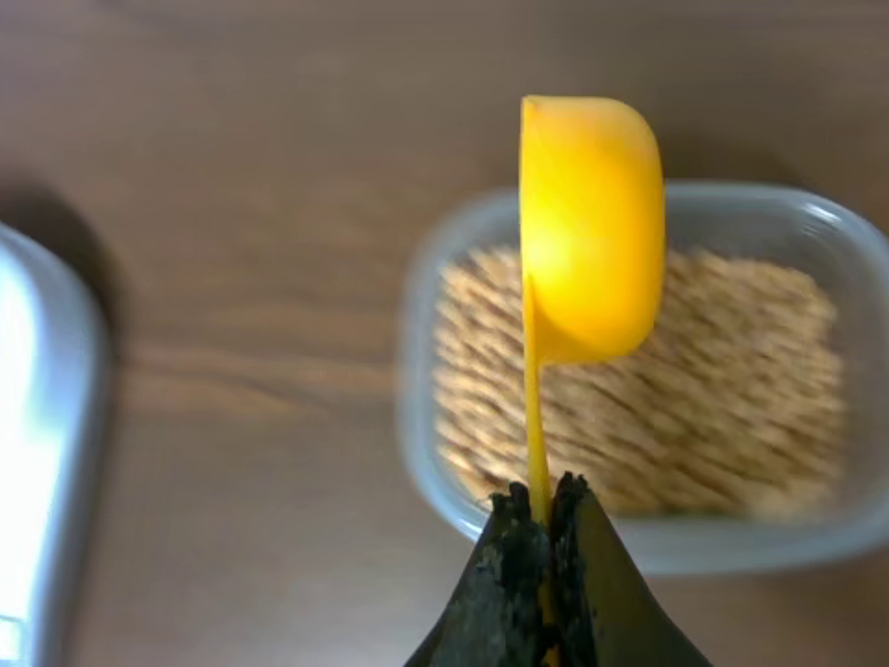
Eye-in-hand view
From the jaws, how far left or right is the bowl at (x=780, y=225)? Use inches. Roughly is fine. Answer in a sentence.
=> The side-to-side move that centers the gripper on the bowl at (x=780, y=225) is 3in to the right.
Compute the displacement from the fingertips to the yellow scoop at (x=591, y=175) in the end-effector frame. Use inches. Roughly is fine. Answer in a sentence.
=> The TCP reaches the yellow scoop at (x=591, y=175) after a tool-frame translation of 0in to the right, 2in up and 2in forward.
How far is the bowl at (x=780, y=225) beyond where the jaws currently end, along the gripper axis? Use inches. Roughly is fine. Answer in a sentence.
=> The approach-axis offset between the TCP and the bowl at (x=780, y=225) is 5in.
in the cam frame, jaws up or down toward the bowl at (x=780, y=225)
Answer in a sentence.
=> To point straight at the bowl at (x=780, y=225), the robot's hand shifts in its camera picture up.
